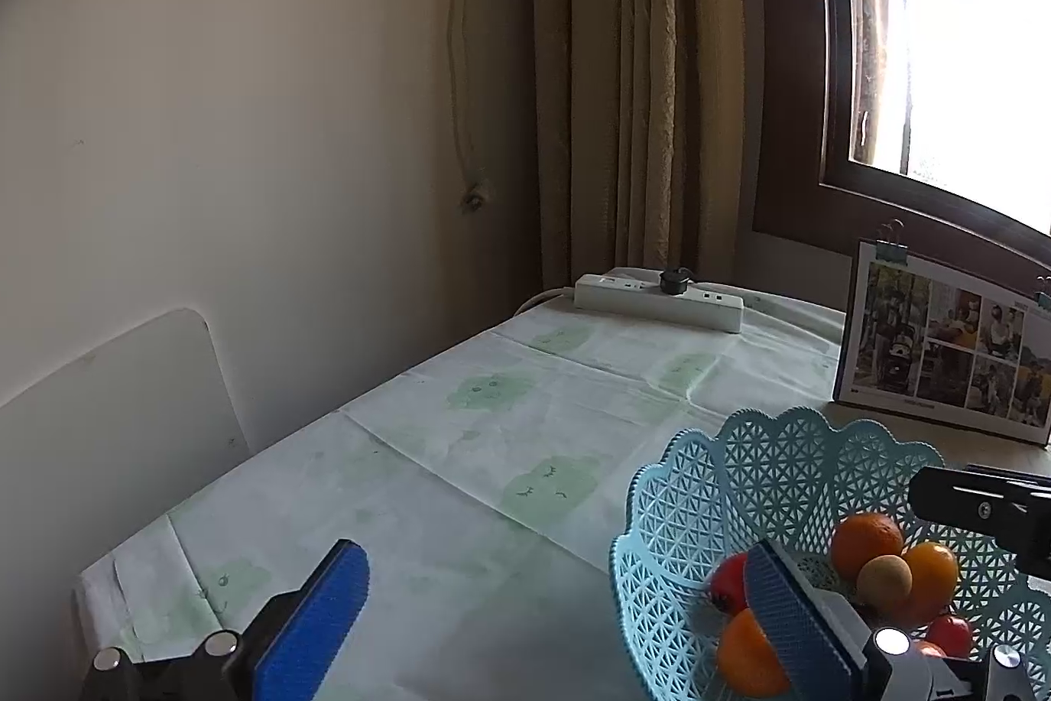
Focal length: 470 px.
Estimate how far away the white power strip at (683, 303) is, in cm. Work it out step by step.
Actual span: about 18.4 cm
Edge pixels: (575, 286), (742, 313)
Span in pixels = sqrt((742 - 575)^2 + (313 - 286)^2) = 169 px
Distance from the camera = focal length * actual span / span in pixels = 470 * 18.4 / 169 = 51.2 cm
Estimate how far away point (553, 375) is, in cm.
38.1
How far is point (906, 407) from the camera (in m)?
0.33
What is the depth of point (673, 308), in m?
0.48
